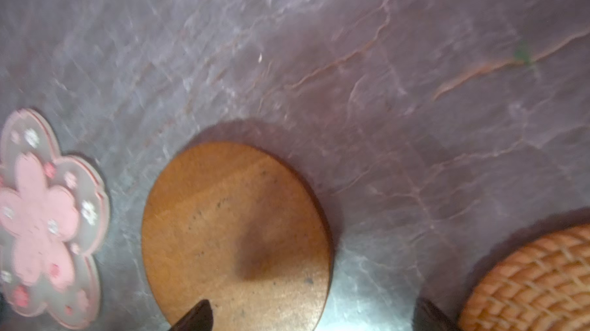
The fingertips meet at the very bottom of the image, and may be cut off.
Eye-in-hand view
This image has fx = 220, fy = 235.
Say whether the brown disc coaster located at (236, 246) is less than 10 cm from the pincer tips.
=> Yes.
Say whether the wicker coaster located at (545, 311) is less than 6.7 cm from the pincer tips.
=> No.
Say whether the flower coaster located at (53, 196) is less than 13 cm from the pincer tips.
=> No.
